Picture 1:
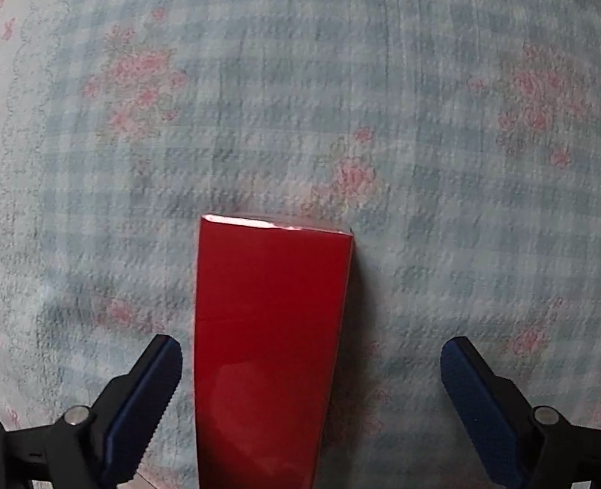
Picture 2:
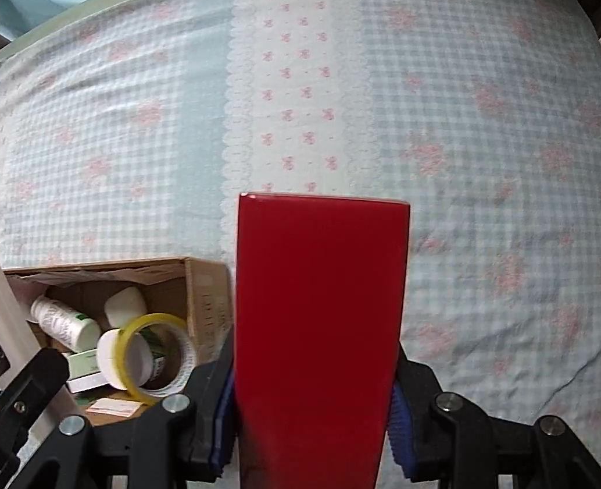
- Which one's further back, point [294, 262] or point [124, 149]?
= point [124, 149]
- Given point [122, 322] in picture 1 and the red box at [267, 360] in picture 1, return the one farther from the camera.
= point [122, 322] in picture 1
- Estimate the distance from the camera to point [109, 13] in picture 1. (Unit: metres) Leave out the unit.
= 0.132
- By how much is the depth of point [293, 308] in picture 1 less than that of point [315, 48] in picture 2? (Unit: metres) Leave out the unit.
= 0.310
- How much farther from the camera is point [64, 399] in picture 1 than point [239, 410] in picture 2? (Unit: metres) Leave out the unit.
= 0.068
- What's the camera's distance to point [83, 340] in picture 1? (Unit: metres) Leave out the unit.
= 0.148
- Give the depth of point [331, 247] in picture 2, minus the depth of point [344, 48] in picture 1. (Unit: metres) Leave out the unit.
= -0.043
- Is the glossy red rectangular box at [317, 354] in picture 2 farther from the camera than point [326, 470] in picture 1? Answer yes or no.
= no
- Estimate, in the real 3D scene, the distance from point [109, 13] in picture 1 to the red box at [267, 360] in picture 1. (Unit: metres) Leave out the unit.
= 0.174
